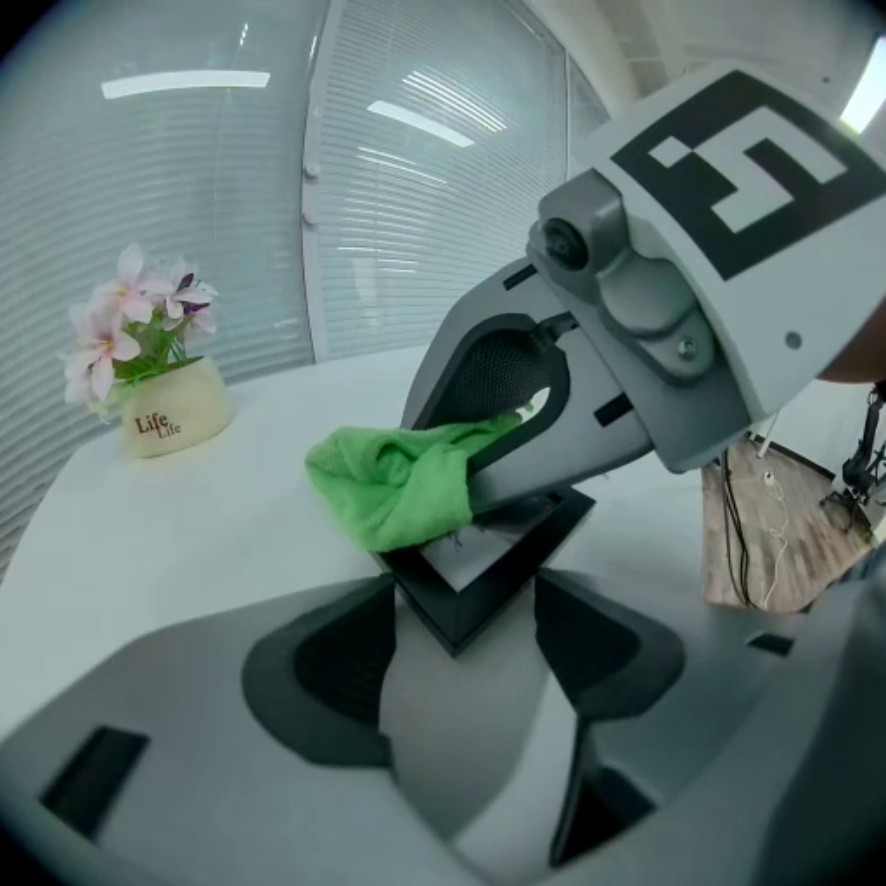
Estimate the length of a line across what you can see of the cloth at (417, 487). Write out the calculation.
Physical span: about 5.2 cm
Edge pixels: (412, 431), (422, 543)
Span in pixels = sqrt((422 - 412)^2 + (543 - 431)^2) = 112 px
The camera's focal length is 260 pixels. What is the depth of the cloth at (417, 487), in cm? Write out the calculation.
Depth = focal length * physical span / span in pixels = 260 * 5.2 / 112 = 12.1 cm
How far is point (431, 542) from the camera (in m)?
0.118
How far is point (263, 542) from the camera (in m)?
0.116
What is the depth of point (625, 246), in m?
0.070
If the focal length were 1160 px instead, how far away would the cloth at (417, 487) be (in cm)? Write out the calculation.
Depth = focal length * physical span / span in pixels = 1160 * 5.2 / 112 = 53.9 cm
